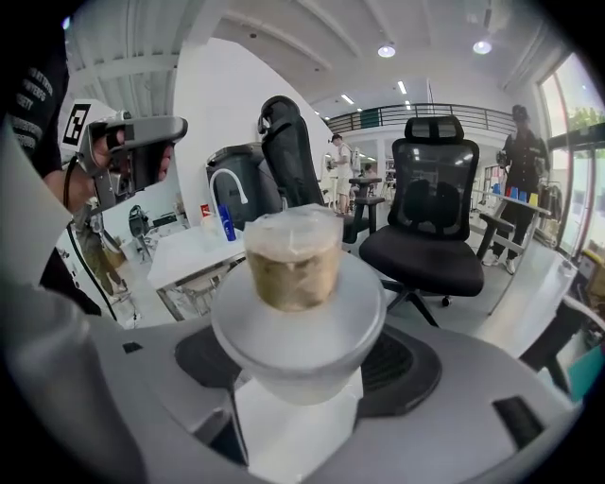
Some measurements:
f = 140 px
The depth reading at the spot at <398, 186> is 75 centimeters.
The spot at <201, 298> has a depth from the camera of 106 centimeters.
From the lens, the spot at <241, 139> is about 182 centimeters away.
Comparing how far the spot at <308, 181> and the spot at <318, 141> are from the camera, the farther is the spot at <318, 141>.
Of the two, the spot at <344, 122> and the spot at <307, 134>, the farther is the spot at <344, 122>.
